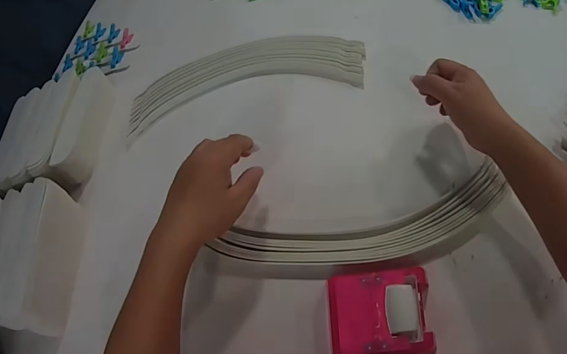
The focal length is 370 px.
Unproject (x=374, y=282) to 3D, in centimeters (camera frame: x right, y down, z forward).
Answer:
(9.5, 11.1, 37.6)

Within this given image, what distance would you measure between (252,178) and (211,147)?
0.190 feet

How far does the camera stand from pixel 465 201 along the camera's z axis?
409mm

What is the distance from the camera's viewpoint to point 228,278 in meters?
0.447

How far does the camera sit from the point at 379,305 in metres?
0.362

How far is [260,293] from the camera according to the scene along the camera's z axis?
0.428m

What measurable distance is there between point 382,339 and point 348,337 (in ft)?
0.116

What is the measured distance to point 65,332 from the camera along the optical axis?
1.562 ft

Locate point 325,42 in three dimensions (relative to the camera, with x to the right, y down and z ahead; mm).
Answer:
(63, -219, 576)

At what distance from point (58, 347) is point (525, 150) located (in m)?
0.694

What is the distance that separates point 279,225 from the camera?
18.32 inches

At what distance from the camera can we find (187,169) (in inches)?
15.57

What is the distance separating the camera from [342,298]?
0.375m

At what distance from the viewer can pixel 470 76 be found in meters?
0.379

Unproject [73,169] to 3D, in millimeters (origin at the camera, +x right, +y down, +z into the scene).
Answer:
(-368, -19, 578)
